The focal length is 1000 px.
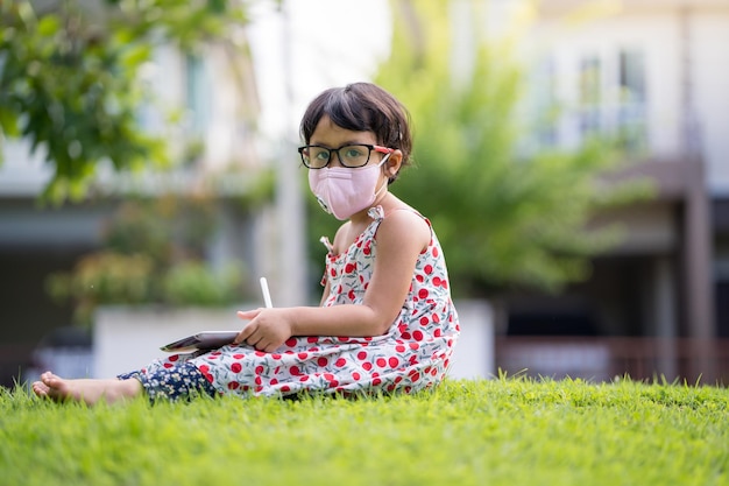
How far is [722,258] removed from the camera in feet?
63.2

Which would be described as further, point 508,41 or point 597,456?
point 508,41

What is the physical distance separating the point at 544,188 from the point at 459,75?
2334mm

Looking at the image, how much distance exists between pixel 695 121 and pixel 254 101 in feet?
52.2

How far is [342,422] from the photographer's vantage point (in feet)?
9.98

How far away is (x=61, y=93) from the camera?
687cm

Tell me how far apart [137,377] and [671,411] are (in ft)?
6.36

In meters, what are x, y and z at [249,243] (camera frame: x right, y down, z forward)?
(-2.34, 0.00, 20.50)

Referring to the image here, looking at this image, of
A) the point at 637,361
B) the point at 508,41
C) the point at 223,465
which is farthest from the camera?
the point at 508,41

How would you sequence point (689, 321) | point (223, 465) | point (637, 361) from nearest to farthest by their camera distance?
point (223, 465)
point (637, 361)
point (689, 321)

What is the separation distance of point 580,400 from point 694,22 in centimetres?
1621

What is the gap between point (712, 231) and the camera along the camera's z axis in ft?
60.3

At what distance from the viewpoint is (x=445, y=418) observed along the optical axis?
3158mm

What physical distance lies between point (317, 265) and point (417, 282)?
11893 millimetres

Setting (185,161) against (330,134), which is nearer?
(330,134)

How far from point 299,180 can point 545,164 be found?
11.4 feet

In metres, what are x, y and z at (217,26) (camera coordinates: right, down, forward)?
(-1.12, -1.65, 7.66)

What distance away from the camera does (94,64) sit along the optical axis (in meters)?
7.11

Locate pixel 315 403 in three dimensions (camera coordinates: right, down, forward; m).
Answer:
(-0.17, 0.55, 3.45)

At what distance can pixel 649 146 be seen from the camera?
56.9 feet

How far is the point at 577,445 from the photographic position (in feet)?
9.45

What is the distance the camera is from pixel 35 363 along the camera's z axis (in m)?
12.4

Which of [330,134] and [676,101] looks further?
[676,101]
